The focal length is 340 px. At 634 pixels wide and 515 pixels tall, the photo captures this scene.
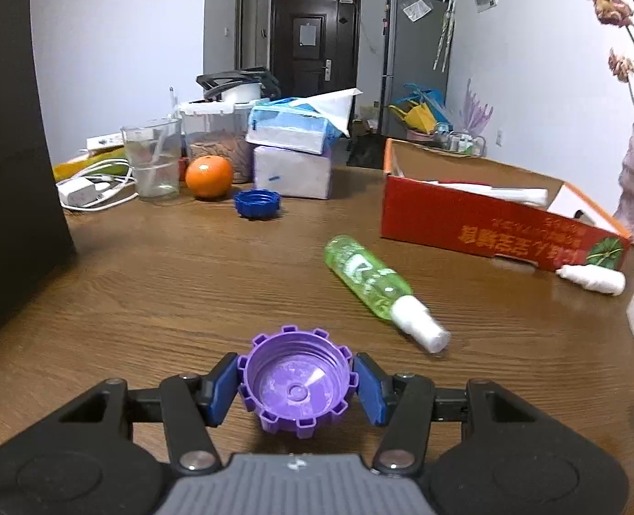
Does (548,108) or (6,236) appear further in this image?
(548,108)

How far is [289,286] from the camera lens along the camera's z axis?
27.9cm

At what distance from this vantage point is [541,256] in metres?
0.326

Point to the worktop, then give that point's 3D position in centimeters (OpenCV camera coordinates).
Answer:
(163, 301), at (-12.1, 3.4, 24.9)

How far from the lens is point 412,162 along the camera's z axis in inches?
20.86

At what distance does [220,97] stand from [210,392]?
479 millimetres

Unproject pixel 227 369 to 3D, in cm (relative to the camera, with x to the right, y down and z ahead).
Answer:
(-3.4, 4.3, 12.2)

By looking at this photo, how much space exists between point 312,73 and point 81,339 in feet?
15.476

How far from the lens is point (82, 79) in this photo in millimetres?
2188

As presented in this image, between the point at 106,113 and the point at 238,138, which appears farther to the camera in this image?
the point at 106,113

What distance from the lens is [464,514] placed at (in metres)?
0.040

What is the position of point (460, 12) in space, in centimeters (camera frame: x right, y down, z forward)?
(119.1, -200.6, 205.3)

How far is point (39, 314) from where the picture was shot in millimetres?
218

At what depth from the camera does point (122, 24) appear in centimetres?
197.4

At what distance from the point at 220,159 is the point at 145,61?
8.506ft

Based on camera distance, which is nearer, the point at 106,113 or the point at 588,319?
the point at 588,319

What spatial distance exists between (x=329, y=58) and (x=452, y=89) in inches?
88.27

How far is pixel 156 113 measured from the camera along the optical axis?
240.2 centimetres
